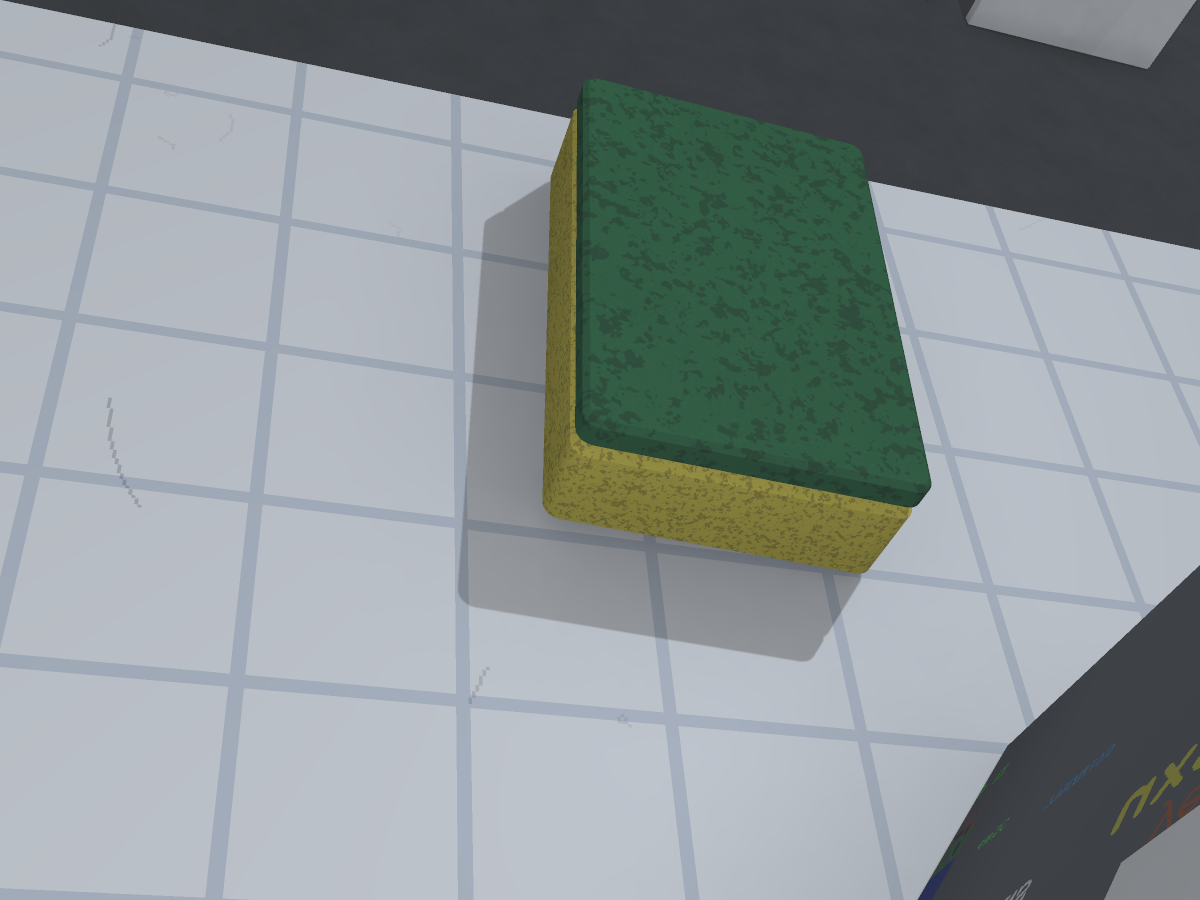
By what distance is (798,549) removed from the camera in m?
0.24

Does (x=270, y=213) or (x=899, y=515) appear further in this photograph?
(x=270, y=213)

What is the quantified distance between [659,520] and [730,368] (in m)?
0.03

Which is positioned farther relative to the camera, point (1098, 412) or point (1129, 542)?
point (1098, 412)

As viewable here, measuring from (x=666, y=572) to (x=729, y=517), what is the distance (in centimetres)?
1.4

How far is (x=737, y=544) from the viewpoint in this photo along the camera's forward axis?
0.24 meters

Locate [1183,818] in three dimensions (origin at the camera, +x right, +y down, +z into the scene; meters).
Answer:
(0.051, 0.032, 0.122)

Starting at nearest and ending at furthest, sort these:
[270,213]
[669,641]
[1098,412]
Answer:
[669,641] < [270,213] < [1098,412]

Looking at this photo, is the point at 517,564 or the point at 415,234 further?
the point at 415,234

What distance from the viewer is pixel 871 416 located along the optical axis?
0.23m

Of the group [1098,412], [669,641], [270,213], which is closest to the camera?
[669,641]

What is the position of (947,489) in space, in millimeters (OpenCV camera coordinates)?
(66, 8, 267)

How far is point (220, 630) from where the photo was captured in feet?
0.66

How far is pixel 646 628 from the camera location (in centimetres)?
22.5

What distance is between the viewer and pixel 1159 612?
0.20m

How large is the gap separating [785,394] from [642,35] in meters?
1.37

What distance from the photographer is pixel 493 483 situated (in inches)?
9.22

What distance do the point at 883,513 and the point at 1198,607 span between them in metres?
0.06

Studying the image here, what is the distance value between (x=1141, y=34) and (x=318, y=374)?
181.0 cm

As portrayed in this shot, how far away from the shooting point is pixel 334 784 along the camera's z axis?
0.629ft

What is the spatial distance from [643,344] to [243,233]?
0.08 metres

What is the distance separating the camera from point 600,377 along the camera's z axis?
8.66 inches

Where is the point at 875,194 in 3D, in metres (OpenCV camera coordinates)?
(0.064, -0.059, 0.324)
